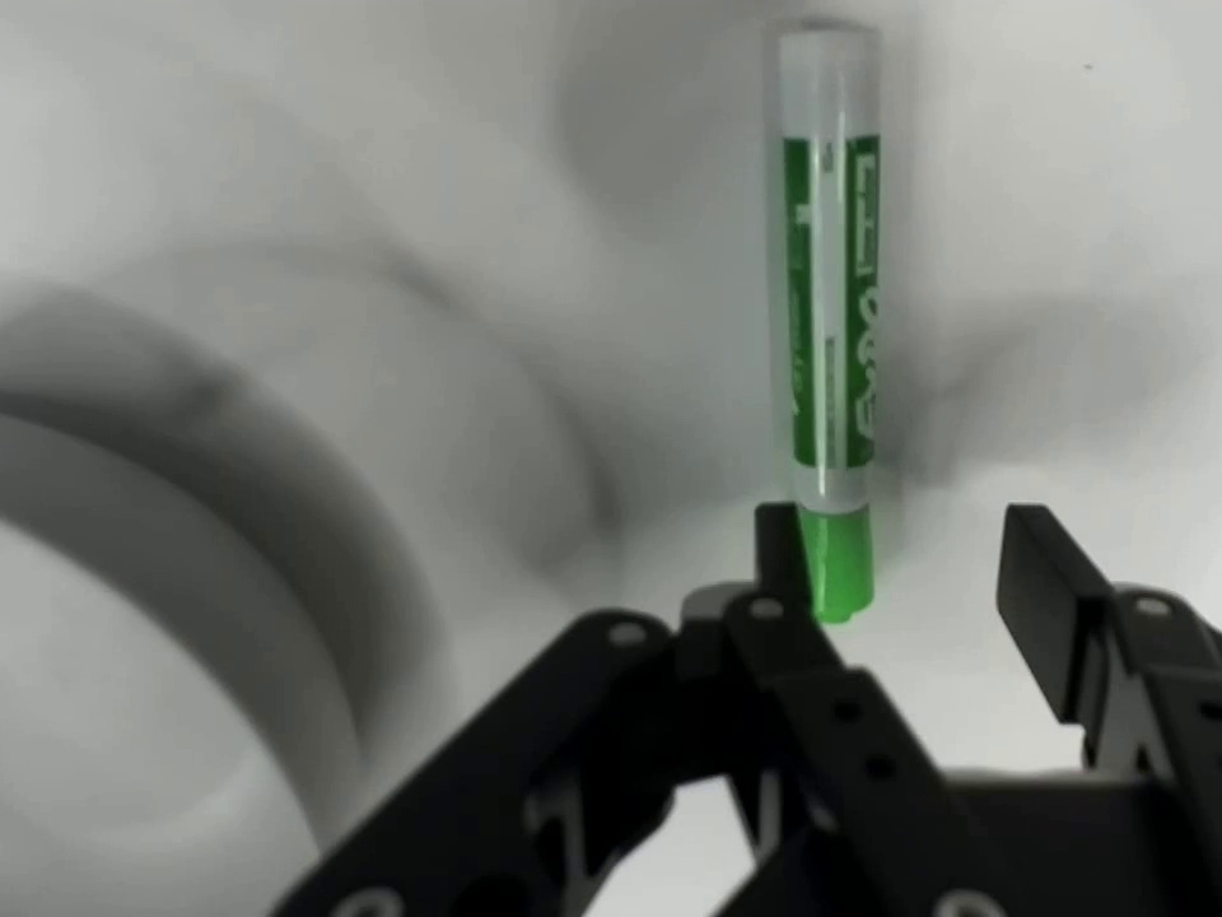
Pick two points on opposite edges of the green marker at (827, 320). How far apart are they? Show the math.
True size ≈ 1.7 cm
Edge pixels: (787, 321), (875, 320)
Size in pixels = √((875 - 787)² + (321 - 320)²) = 88 px
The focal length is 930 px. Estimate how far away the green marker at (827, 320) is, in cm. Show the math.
Distance = focal length · true size / size in pixels = 930 · 1.7 / 88 = 18.0 cm
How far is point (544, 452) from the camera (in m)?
0.207
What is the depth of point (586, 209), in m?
0.188
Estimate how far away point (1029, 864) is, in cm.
8.5
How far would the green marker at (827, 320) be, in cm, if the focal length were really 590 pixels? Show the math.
Distance = focal length · true size / size in pixels = 590 · 1.7 / 88 = 11.4 cm
